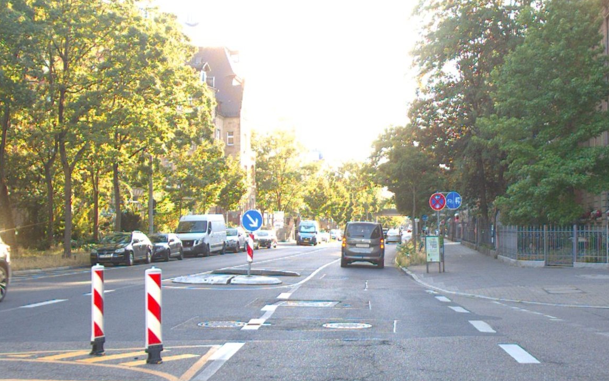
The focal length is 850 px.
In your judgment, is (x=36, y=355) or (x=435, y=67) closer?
(x=36, y=355)

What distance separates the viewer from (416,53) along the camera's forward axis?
151ft

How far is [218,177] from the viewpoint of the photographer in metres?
56.6

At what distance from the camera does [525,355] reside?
33.0ft

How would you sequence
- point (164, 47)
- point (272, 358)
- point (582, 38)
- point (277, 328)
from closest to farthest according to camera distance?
point (272, 358) → point (277, 328) → point (582, 38) → point (164, 47)

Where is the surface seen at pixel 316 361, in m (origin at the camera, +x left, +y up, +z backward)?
(-0.14, -1.88, -9.83)

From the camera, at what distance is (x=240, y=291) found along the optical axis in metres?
21.2

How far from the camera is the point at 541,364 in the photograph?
9.36m

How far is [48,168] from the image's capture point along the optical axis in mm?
48592

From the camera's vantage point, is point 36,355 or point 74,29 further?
point 74,29

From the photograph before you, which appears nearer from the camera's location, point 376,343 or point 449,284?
point 376,343

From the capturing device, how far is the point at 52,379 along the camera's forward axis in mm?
8794

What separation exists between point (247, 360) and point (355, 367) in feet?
4.62

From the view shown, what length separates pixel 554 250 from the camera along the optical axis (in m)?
34.4

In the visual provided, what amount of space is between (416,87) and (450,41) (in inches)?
201

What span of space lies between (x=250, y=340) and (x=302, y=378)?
3.11 m

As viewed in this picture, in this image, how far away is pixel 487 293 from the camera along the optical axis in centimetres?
2018

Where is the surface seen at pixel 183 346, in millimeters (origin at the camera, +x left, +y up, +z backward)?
(1566, -1924, -11170)

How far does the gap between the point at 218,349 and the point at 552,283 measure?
13.5 m

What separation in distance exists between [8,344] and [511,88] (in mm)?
24830

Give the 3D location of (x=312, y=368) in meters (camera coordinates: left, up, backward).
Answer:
(-0.09, -1.84, -9.27)

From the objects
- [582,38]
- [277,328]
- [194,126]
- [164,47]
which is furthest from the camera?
[194,126]

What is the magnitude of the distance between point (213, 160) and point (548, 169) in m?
30.4
